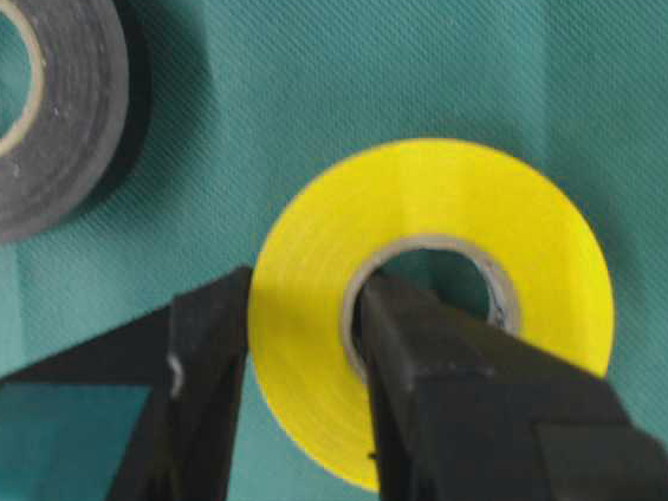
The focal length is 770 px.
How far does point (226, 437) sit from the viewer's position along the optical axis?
12.7cm

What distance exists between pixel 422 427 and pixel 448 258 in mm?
84

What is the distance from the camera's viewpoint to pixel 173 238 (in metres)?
0.173

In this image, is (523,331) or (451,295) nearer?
(523,331)

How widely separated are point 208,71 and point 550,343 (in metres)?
0.092

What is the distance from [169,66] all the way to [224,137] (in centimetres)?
1.9

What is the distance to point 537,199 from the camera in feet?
0.471

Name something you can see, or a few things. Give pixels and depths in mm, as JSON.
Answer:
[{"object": "yellow tape", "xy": [465, 200], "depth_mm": 144}, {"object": "black tape", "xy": [76, 85], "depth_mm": 151}]

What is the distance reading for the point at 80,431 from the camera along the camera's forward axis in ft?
0.260

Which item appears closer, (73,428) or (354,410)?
(73,428)

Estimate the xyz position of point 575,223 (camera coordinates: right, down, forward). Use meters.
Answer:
(0.045, -0.005, 0.144)

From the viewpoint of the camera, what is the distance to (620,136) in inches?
6.63

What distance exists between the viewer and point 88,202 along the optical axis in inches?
6.29

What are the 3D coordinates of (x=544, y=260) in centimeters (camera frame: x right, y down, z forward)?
(4.0, 0.2, 14.5)

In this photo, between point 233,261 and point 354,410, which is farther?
point 233,261

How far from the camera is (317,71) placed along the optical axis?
16.8 centimetres

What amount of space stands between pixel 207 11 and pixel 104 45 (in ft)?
0.088

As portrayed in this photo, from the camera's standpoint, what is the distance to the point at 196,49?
0.551 feet
